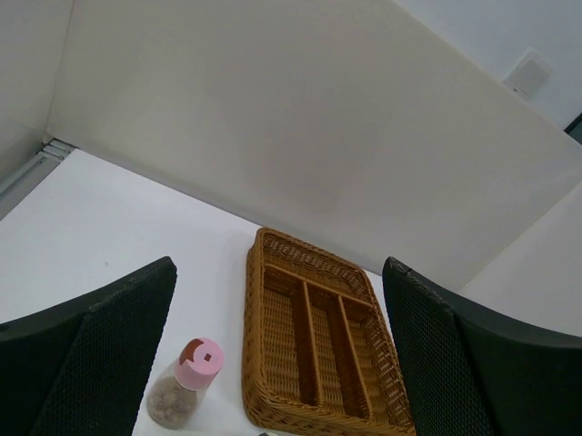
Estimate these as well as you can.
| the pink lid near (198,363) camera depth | 384 mm |
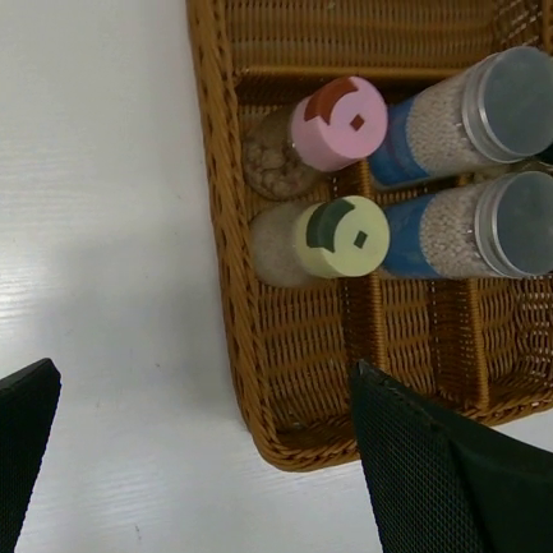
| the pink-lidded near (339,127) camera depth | 282 mm |
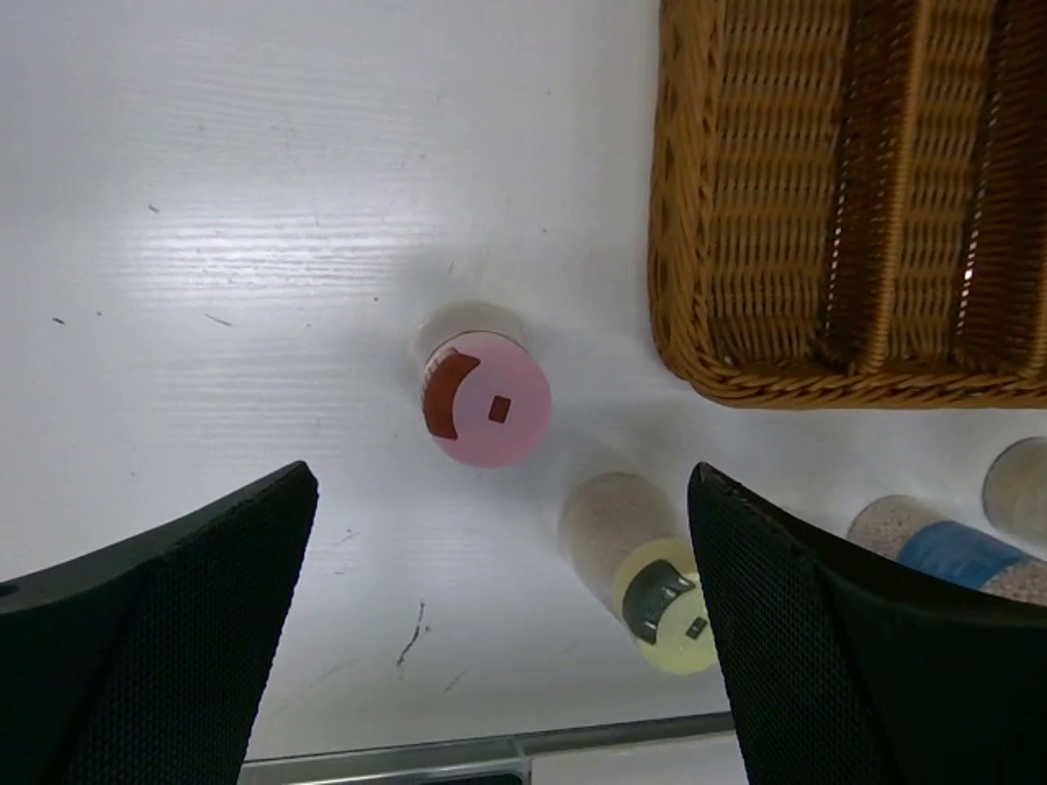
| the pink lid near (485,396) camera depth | 230 mm |
